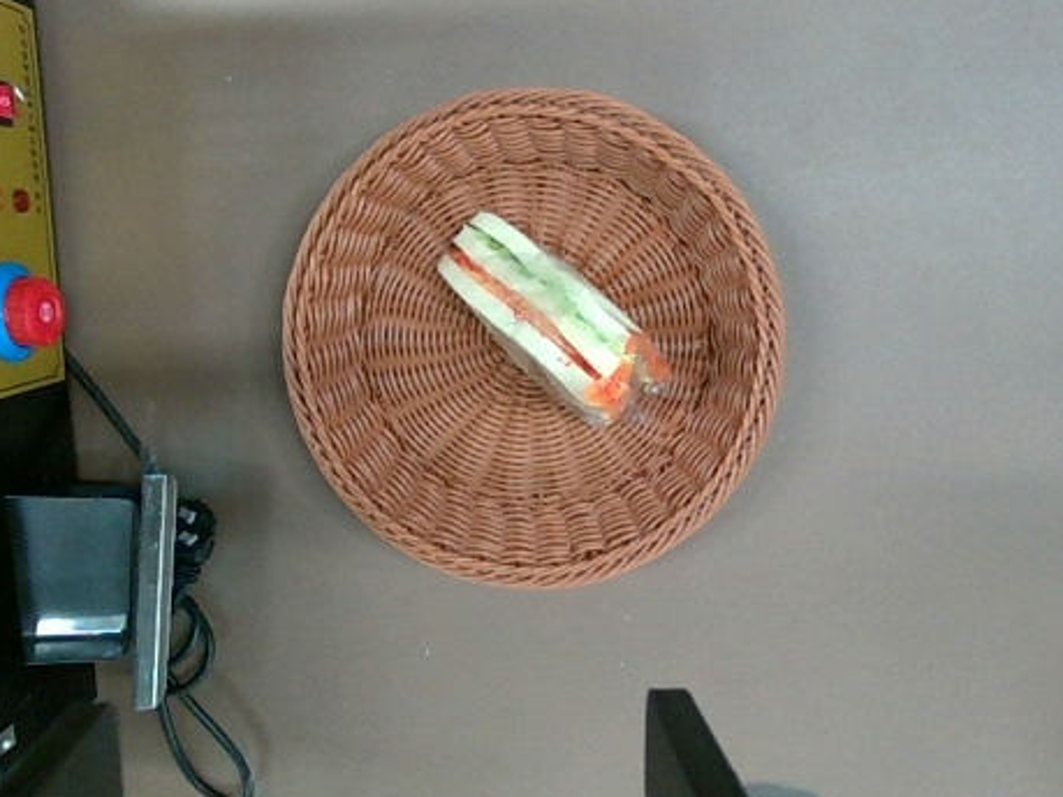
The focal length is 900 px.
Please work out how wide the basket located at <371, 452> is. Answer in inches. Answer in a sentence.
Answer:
The span of the basket located at <371, 452> from edge to edge is 11.4 inches.
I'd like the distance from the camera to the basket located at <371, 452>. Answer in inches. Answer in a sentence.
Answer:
The distance between the camera and the basket located at <371, 452> comes out to 22.2 inches.
